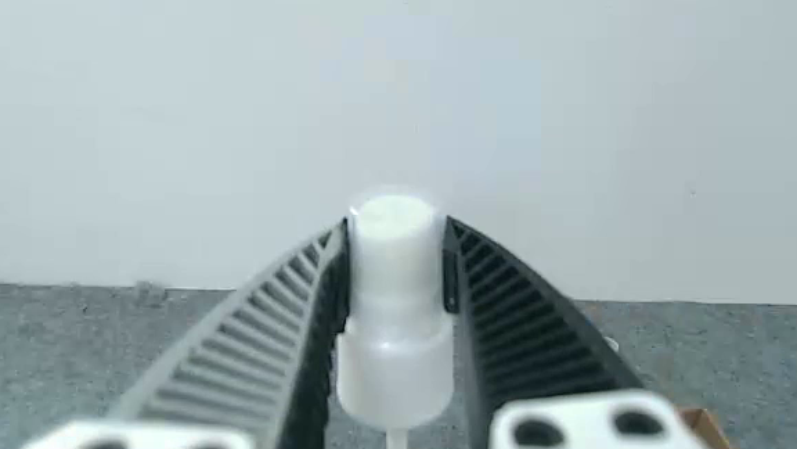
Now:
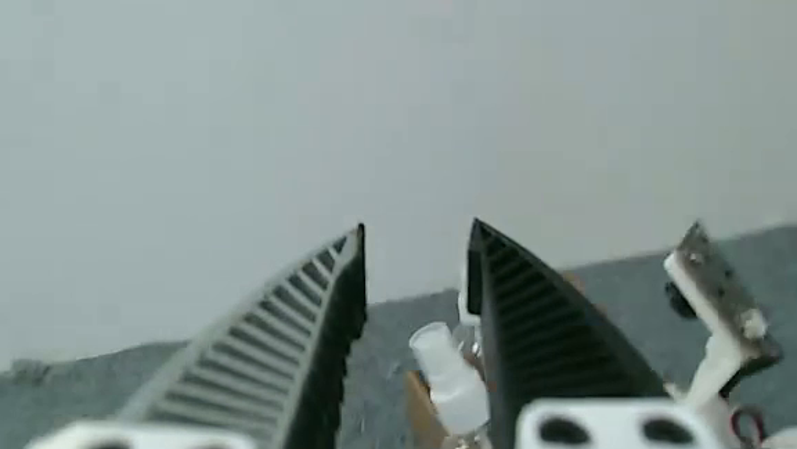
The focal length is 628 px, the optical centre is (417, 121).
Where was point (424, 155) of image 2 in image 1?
[573, 152]
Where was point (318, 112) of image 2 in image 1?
[462, 90]
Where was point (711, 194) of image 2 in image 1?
out of view
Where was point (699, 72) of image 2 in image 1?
out of view
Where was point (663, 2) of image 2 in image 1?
out of view
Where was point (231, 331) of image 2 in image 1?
on the gripper
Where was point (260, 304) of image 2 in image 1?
on the gripper
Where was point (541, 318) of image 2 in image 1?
on the gripper
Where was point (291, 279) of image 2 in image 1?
on the gripper
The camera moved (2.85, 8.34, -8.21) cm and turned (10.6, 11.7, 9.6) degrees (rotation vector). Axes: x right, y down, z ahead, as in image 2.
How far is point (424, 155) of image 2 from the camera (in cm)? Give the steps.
Same point in image 1: (573, 152)
Lens distortion: small
With the camera's turn undone = (573, 152) rotated by (-10.6, -11.7, -9.6) degrees = (457, 252)
Shift in y = 252 - 155 = 97 px
Pixels from centre = 252 - 121 = 131 px
Depth = (focal length * move down - pixels from centre * move ahead) / shift = (628 * 8.34 - 131 * (-8.21)) / 97 = (5237.52 - (-1075.51)) / 97 = 6313.03 / 97 = 65.1 cm
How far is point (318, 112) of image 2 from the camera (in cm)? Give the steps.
Same point in image 1: (462, 90)
Lens distortion: small
With the camera's turn undone = (462, 90) rotated by (-10.6, -11.7, -9.6) degrees = (337, 210)
Shift in y = 210 - 112 = 98 px
Pixels from centre = 210 - 121 = 89 px
Depth = (focal length * move down - pixels from centre * move ahead) / shift = (628 * 8.34 - 89 * (-8.21)) / 98 = (5237.52 - (-730.69)) / 98 = 5968.21 / 98 = 60.9 cm
